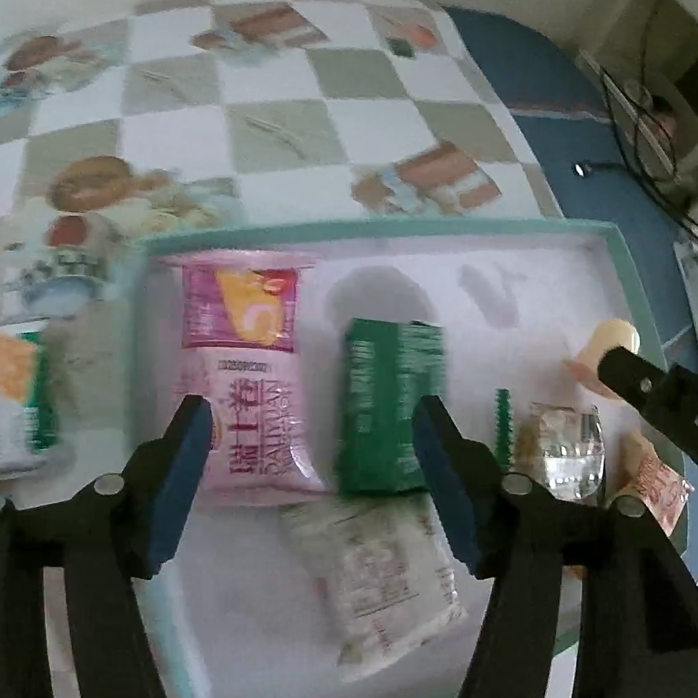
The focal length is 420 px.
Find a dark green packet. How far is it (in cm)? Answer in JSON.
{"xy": [389, 405], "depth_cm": 15.8}
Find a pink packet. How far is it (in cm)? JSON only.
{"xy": [247, 367], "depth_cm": 14.5}
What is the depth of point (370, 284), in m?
0.205
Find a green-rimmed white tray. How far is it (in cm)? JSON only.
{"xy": [379, 230], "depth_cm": 19.5}
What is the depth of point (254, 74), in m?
0.256
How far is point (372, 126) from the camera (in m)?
0.250
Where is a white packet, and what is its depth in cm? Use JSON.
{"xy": [379, 564], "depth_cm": 13.9}
